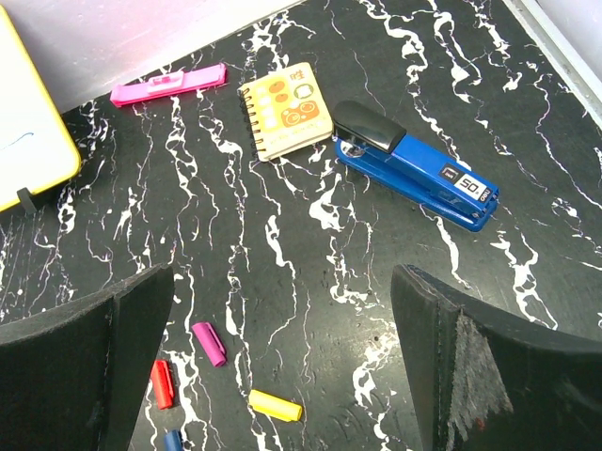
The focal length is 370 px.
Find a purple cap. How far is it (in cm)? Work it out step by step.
Pixel: (203, 331)
Endpoints: (199, 323), (223, 364)
Span in pixels = √((223 − 199)² + (364 − 323)²) = 48 px
True span ≈ 4.1 cm
Distance from the camera = focal length × true span ÷ span in pixels = 370 × 4.1 ÷ 48 = 31.6 cm
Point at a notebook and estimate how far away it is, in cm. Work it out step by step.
Pixel: (287, 112)
Endpoints: (250, 124), (322, 96)
Span in pixels = √((322 − 250)² + (124 − 96)²) = 77 px
True span ≈ 8.0 cm
Distance from the camera = focal length × true span ÷ span in pixels = 370 × 8.0 ÷ 77 = 38.4 cm
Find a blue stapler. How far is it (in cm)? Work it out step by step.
Pixel: (374, 145)
Endpoints: (334, 123), (494, 211)
Span in pixels = √((494 − 334)² + (211 − 123)²) = 183 px
True span ≈ 14.6 cm
Distance from the camera = focal length × true span ÷ span in pixels = 370 × 14.6 ÷ 183 = 29.5 cm
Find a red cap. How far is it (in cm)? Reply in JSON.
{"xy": [160, 375], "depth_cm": 32.0}
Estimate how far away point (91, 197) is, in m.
0.44
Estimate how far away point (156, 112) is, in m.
0.46
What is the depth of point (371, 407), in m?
0.27
